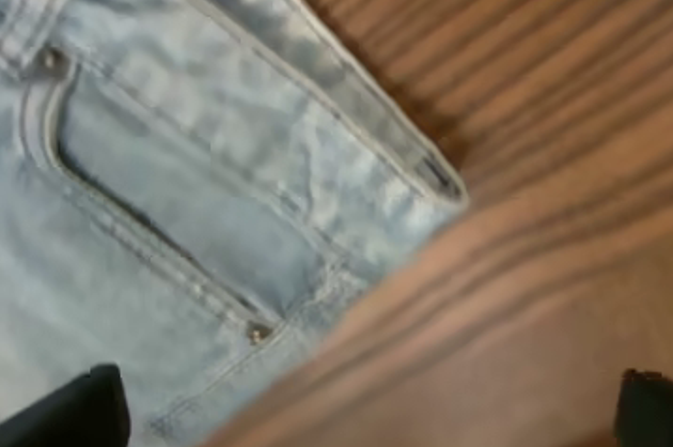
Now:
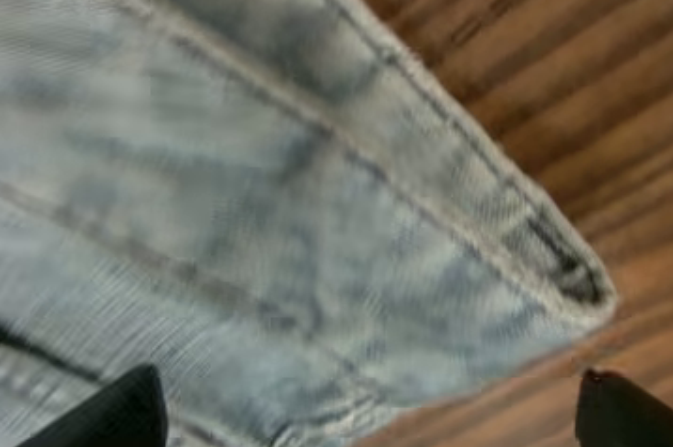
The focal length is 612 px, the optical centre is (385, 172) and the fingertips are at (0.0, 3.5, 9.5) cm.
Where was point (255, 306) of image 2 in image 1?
[279, 197]
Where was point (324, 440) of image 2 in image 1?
[316, 308]
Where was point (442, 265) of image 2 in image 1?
[368, 166]
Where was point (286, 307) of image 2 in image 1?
[295, 197]
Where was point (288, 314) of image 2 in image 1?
[296, 202]
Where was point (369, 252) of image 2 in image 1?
[335, 159]
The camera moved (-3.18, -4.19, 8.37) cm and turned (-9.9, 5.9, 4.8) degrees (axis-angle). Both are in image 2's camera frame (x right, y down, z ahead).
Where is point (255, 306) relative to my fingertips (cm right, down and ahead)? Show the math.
Same point in image 1: (279, 197)
Lens distortion: small
Corrected for the turn = (279, 197) rotated by (9.9, -5.9, -4.8) degrees = (210, 102)
Shift in y = 102 − 306 = -204 px
Pixels from centre = 102 − 172 = -70 px
Depth = (focal length × move down − pixels from centre × move ahead) / shift = (612 × (-4.19) − (-70) × 8.37) / (-204) = (-2564.28 − (-585.9)) / (-204) = -1978.38 / (-204) = 9.7 cm
Right of the camera = (x − centre x) × depth / focal length = (255 − 385) × 9.7 / 612 = -2.1 cm
Down from the camera = (y − centre y) × depth / focal length = (306 − 172) × 9.7 / 612 = 2.1 cm
From the fingertips = (right, down, depth) − fingertips = (-2.1, 2.1, 9.7) − (0.0, 3.5, 9.5) = (-2.1, -1.4, 0.2) cm
Between the fingers? maybe
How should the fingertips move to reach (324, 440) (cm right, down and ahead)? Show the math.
Same point in image 1: (316, 308)
Lens distortion: small
Corrected for the turn = (316, 308) rotated by (9.9, -5.9, -4.8) degrees = (261, 209)
Shift in y = 209 − 440 = -231 px
Pixels from centre = 209 − 172 = 37 px
Depth = (focal length × move down − pixels from centre × move ahead) / shift = (612 × (-4.19) − 37 × 8.37) / (-231) = (-2564.28 − 309.69) / (-231) = -2873.97 / (-231) = 12.4 cm
Right of the camera = (x − centre x) × depth / focal length = (324 − 385) × 12.4 / 612 = -1.2 cm
Down from the camera = (y − centre y) × depth / focal length = (440 − 172) × 12.4 / 612 = 5.4 cm
From the fingertips = (right, down, depth) − fingertips = (-1.2, 5.4, 12.4) − (0.0, 3.5, 9.5) = (-1.2, 1.9, 2.9) cm
Between the fingers? no
